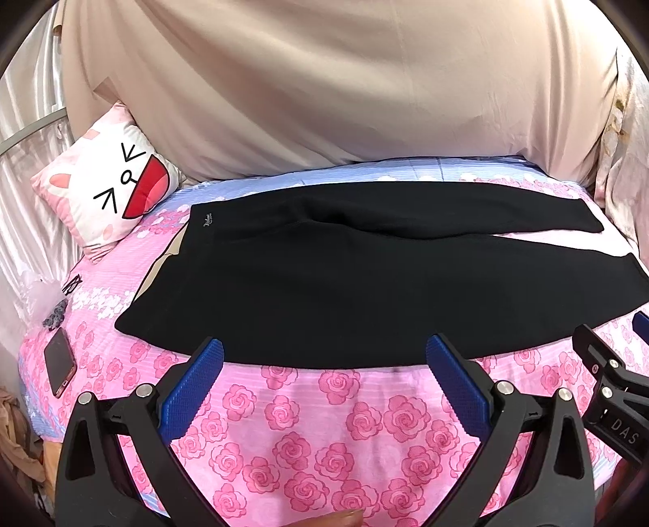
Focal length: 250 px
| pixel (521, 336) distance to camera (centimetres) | 18.3 |
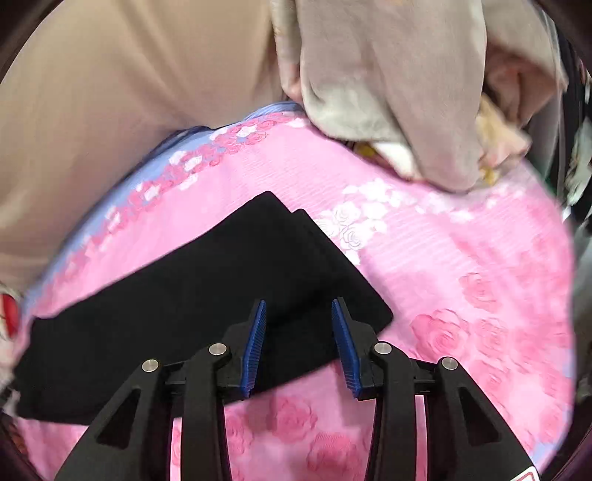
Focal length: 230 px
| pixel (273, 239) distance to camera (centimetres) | 19.7 |
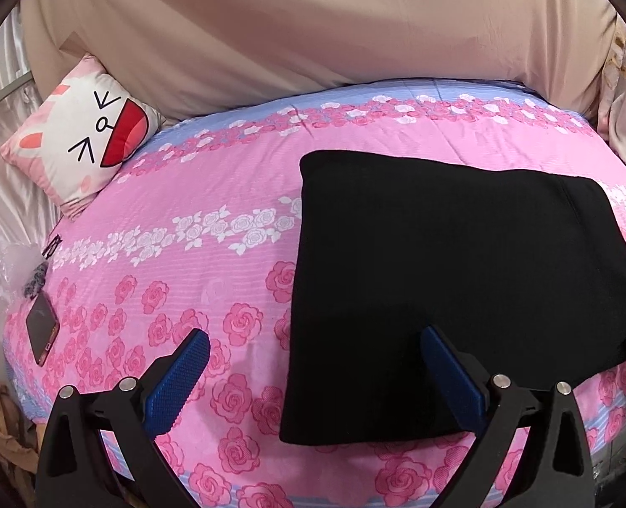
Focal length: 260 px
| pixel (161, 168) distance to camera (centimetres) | 42.2 |
